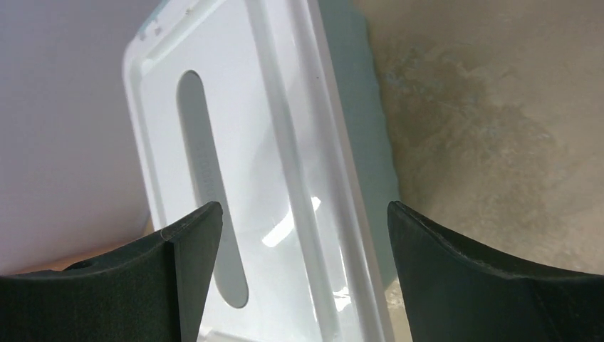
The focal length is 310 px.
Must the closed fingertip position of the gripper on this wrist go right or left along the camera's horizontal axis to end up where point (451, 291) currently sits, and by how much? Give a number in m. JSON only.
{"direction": "right", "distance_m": 0.041}

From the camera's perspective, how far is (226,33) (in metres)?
0.193

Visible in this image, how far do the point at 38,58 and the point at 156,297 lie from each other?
16.80 inches

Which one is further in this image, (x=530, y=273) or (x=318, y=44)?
(x=318, y=44)

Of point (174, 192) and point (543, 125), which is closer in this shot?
point (543, 125)

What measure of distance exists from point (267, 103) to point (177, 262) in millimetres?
110

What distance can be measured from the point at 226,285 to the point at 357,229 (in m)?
0.122

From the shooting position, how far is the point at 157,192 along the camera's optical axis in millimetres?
282

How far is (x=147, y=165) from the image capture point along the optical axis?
282 millimetres

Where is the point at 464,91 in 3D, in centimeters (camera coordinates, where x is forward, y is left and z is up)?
(25.1, -12.8, 6.9)

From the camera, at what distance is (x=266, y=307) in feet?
0.675

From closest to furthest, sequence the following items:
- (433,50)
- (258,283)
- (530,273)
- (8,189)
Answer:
(530,273)
(258,283)
(433,50)
(8,189)

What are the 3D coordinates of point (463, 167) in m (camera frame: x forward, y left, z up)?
(0.259, -0.131, 0.008)

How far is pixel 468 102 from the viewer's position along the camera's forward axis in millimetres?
251

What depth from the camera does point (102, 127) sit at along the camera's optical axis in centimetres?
47.8

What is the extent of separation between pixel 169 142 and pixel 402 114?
20.8 centimetres

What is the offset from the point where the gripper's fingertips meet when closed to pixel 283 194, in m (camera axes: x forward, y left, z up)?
(0.034, 0.013, 0.004)

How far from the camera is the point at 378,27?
0.293 meters

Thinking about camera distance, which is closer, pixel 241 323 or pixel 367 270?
pixel 367 270

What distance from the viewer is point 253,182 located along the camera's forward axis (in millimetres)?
197

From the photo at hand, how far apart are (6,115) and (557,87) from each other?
58.2 cm

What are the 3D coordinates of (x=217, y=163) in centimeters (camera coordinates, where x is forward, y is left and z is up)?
(22.5, 6.6, 0.9)

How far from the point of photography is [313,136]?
16.5cm

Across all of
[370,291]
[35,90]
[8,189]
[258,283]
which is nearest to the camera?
[370,291]

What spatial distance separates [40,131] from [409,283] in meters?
0.525

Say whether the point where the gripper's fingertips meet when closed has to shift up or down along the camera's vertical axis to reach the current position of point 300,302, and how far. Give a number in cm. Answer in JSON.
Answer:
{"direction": "down", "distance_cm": 6.1}

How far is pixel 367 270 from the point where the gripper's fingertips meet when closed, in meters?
0.051
